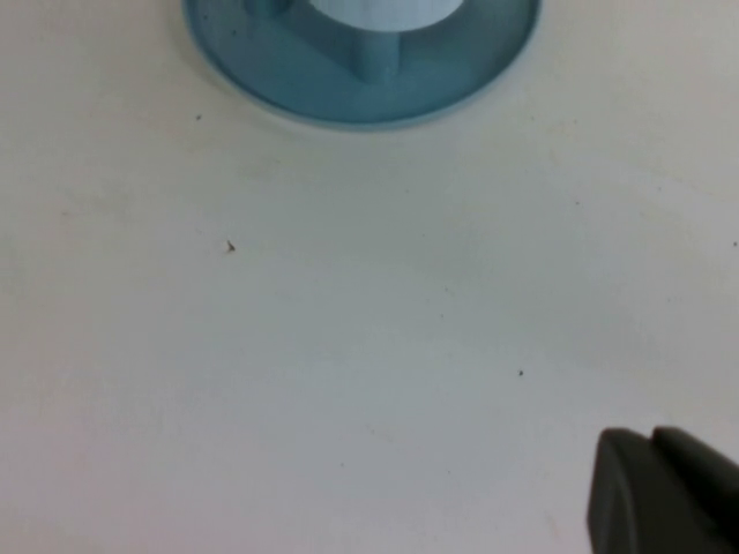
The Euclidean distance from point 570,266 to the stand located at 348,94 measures 13.8cm.
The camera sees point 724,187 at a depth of 33.6cm.
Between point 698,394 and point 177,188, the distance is 24.9cm.
